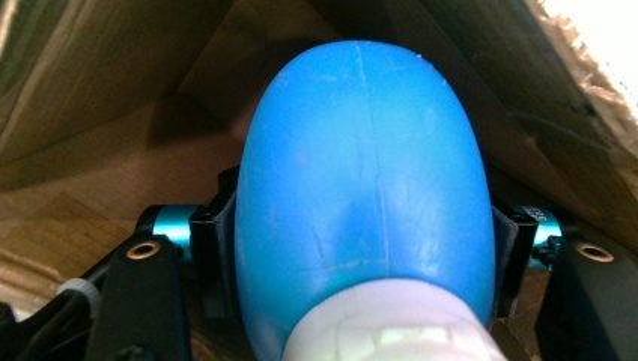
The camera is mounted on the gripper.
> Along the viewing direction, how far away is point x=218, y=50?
About 8 in.
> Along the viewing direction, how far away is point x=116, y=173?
About 4 in.
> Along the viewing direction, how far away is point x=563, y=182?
About 4 in.
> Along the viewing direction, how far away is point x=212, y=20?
About 7 in.
